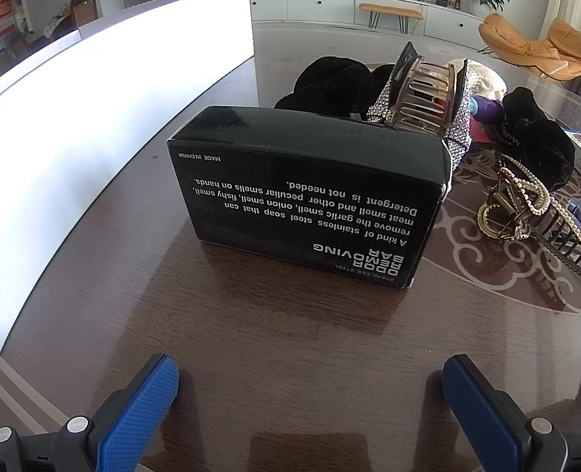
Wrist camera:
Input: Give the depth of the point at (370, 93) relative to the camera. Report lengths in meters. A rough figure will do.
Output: 0.18 m
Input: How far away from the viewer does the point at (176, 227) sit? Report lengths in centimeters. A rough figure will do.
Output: 16 cm
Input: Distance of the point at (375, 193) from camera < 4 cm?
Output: no
